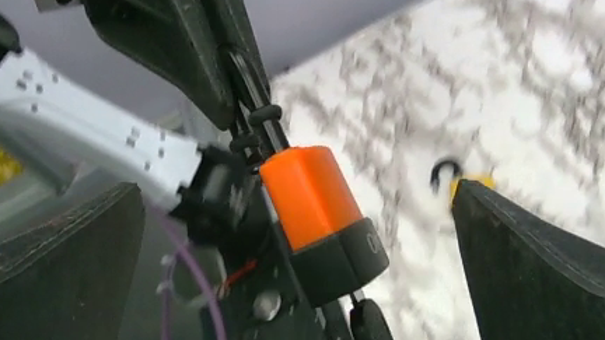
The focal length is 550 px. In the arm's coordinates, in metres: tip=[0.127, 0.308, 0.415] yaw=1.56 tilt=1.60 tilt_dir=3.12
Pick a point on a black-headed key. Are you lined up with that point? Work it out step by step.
Black-headed key: pixel (370, 323)
Where the gripper would land if lowered straight down: (297, 194)
Offset right in the picture ≈ 0.009 m
Offset up in the picture ≈ -0.023 m
Picture right, in the arm's axes = (cos(yaw), sin(yaw)) = (cos(1.56), sin(1.56)) = (0.011, 1.000)
Picture up, in the arm's axes = (-sin(yaw), cos(yaw)) = (-1.000, 0.011)
Move = offset right * picture right + offset up * picture up = 0.009 * (0.011, 1.000) + (-0.023) * (-1.000, 0.011) = (0.023, 0.009) m
Goal = tip + move = (0.127, 0.308) + (0.023, 0.009) = (0.150, 0.317) m
Distance to move = sqrt(0.023^2 + 0.009^2) = 0.025 m
Lined up (within 0.02 m)? 0.025 >= 0.02, so no
